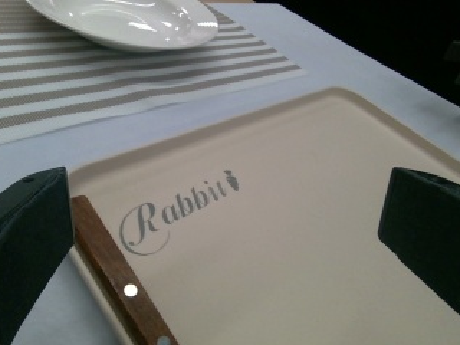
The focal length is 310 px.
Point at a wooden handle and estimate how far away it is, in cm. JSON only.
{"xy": [144, 324], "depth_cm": 13.7}
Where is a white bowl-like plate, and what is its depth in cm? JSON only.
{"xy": [132, 25], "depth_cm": 36.9}
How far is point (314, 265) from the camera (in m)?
0.199
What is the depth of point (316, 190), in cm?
25.1
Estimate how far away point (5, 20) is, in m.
0.311
